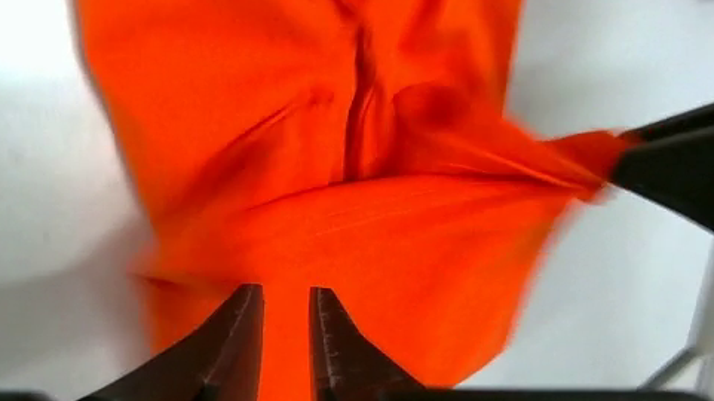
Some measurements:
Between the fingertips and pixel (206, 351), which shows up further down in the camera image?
Pixel (206, 351).
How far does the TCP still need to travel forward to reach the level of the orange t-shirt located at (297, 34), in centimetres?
11.8 cm.
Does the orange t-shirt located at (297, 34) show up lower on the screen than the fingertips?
No.
